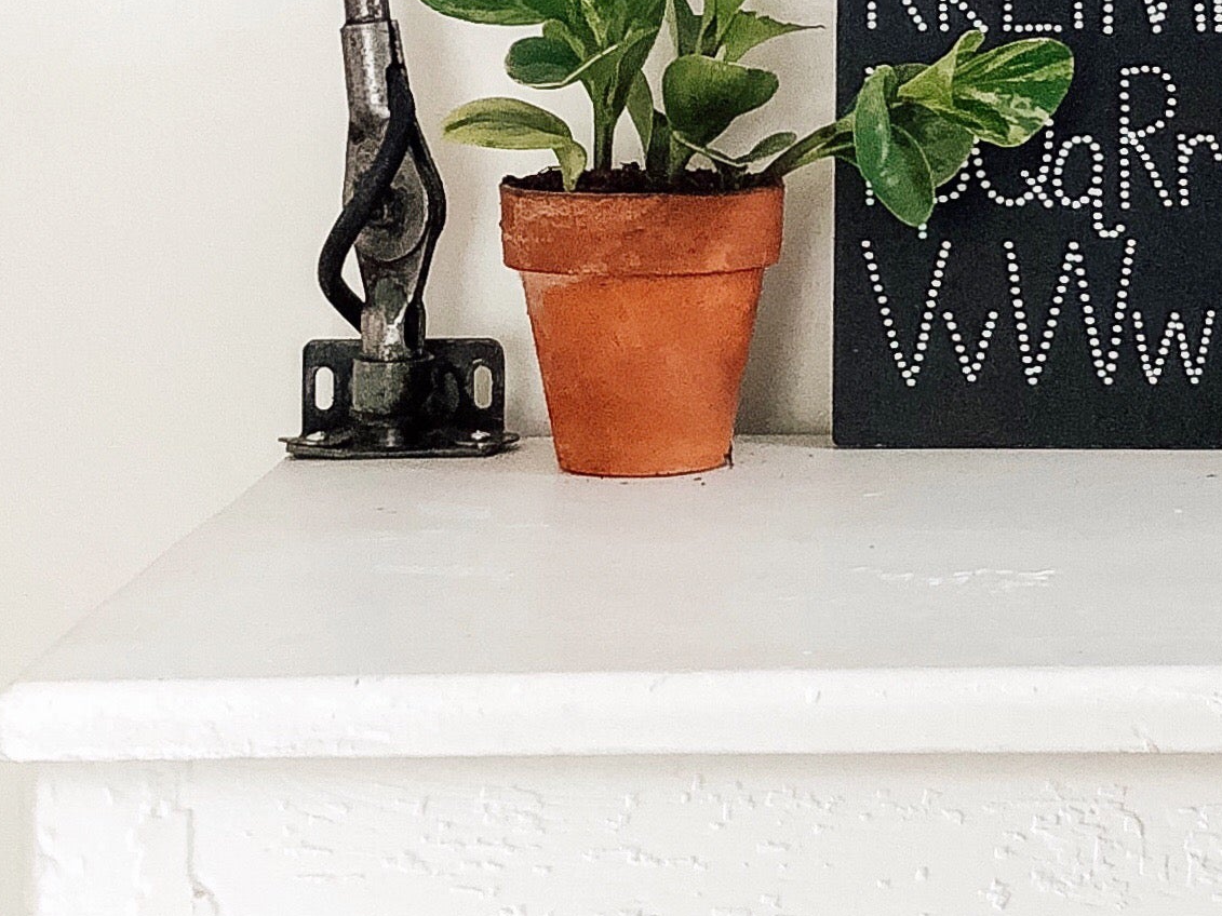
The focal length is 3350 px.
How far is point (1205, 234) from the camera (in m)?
1.056
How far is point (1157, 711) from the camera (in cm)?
76.1
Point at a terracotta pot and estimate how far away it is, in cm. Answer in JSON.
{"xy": [639, 320], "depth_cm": 97.8}
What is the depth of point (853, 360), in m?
1.058
